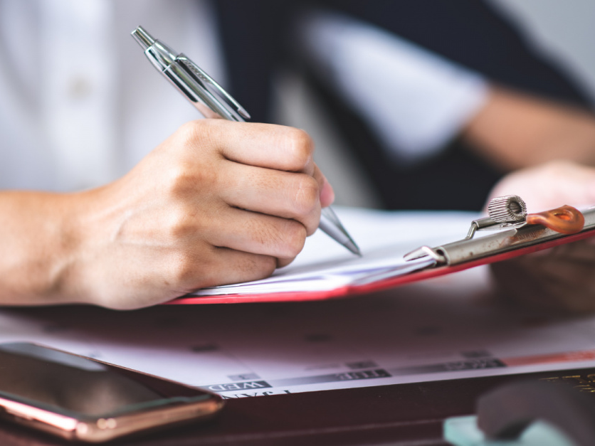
**Question:** Please estimate the real-world length of the silver ballpoint pen, taking its longest visible dimension.
**Answer:** 0.146 metres.

**Question:** What's the camera depth reading for the smartphone?
**Answer:** 0.270 metres.

**Question:** How far away does the silver ballpoint pen sit from the point where this was shot?
**Answer:** 0.354 metres.

